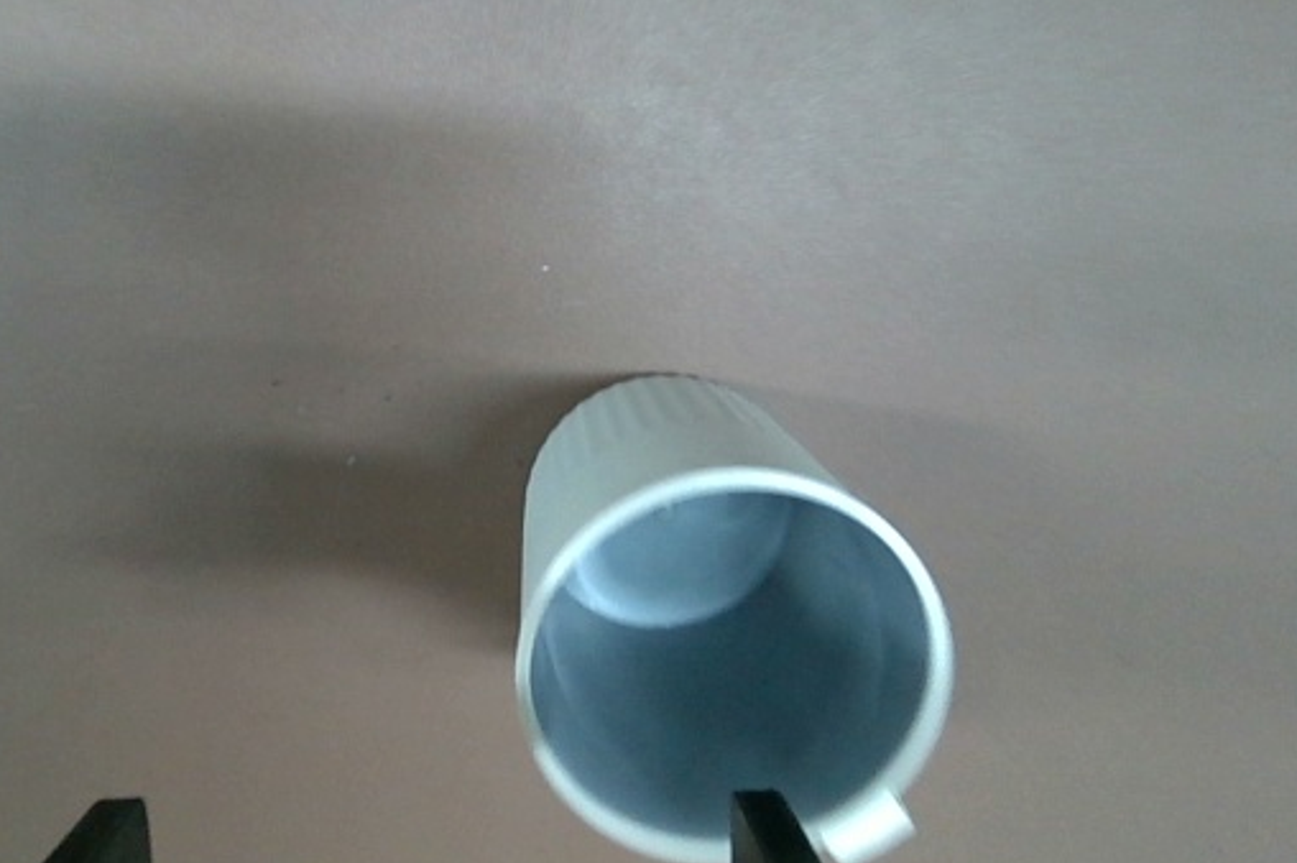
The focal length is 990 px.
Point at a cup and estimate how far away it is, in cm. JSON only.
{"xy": [734, 629], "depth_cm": 26.6}
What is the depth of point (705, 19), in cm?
23.5
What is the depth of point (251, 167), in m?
0.246
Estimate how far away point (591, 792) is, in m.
0.195
